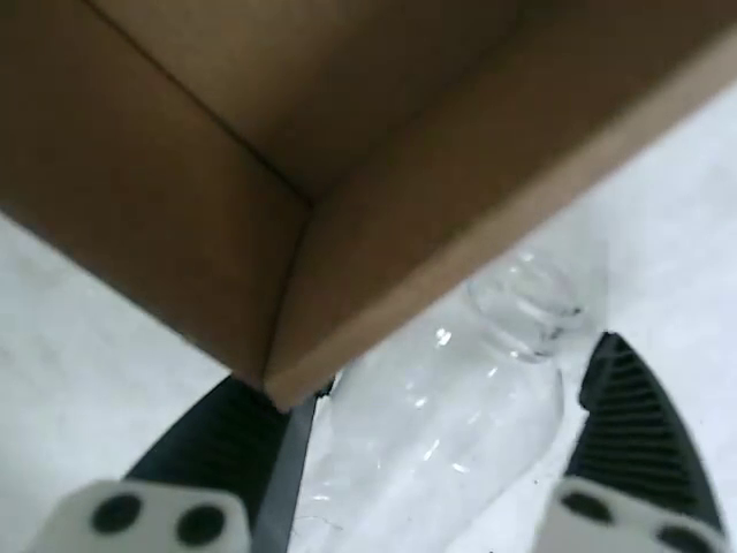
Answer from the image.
Input: What's the camera's distance to point x=203, y=472? Roughly is fine.
Output: approximately 9 centimeters
Input: Which is nearer in depth, point x=364, y=171 or point x=537, y=90?
Output: point x=537, y=90
Input: How far from the camera would you say point x=362, y=212 is? Roughly is fine.
Output: approximately 9 centimeters
